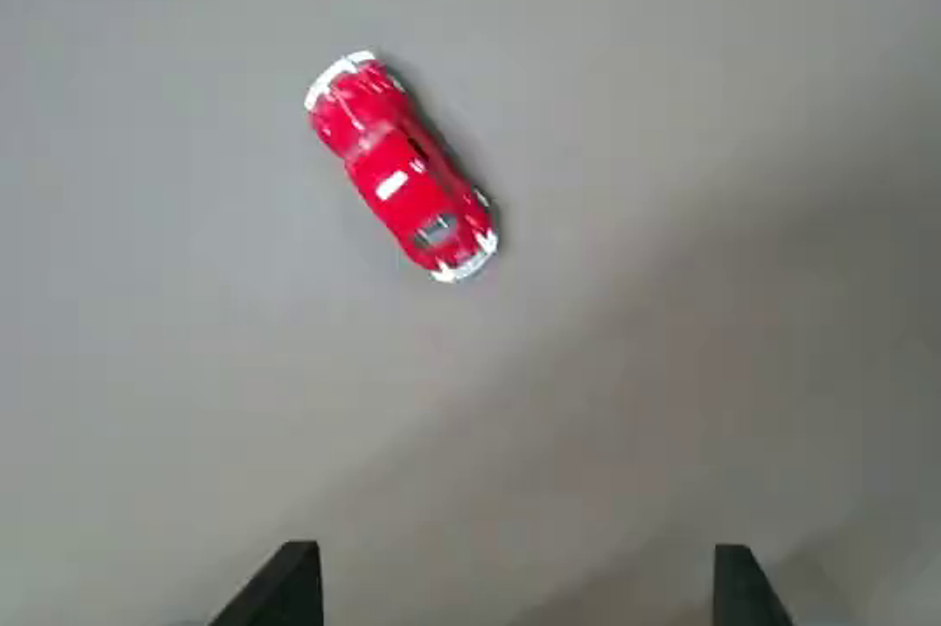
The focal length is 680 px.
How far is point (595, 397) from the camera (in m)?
0.363
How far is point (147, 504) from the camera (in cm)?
40.4
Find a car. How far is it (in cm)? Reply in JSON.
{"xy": [399, 168], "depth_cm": 31.1}
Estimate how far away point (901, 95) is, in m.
0.313
